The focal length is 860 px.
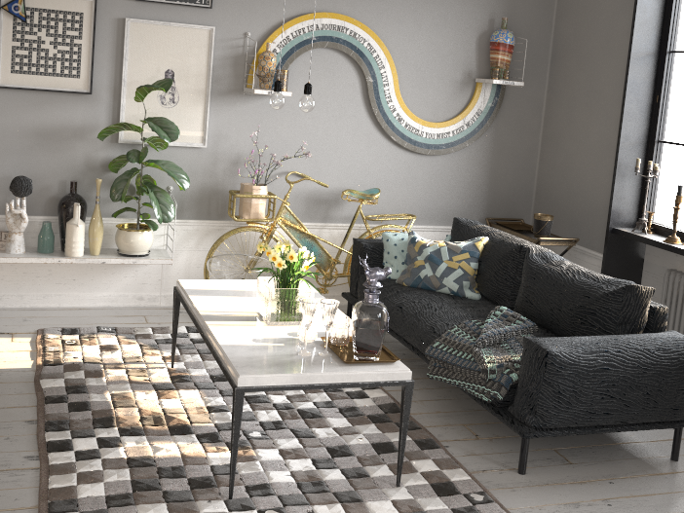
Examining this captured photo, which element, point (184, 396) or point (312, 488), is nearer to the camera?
point (312, 488)

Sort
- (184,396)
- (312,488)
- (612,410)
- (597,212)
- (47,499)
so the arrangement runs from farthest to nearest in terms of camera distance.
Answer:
(597,212)
(184,396)
(612,410)
(312,488)
(47,499)

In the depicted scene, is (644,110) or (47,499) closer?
(47,499)

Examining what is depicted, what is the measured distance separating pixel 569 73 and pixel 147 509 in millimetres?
4455

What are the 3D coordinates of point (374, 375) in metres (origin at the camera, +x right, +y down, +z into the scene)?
(0.13, 0.46, 3.45)

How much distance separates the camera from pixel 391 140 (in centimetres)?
618

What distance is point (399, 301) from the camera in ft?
16.7

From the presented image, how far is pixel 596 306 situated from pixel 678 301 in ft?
5.18

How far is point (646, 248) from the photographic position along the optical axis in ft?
19.5

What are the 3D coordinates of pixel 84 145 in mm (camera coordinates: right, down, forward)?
(-1655, -712, 5465)

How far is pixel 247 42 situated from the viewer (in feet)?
18.5

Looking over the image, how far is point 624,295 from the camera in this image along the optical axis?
4142mm

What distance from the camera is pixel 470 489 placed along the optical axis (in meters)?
3.65

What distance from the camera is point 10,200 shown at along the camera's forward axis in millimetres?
5226

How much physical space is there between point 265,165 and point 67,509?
3.16 metres

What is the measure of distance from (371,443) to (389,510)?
602 mm

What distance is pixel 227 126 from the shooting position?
5.75 metres

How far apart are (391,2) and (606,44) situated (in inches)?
59.4

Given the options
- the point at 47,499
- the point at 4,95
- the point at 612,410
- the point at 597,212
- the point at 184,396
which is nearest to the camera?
the point at 47,499

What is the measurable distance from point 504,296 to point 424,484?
1650 mm

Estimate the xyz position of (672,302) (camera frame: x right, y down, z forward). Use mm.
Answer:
(2094, 284, 5553)

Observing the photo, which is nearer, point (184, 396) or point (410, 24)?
point (184, 396)

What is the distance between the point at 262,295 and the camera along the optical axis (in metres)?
3.96
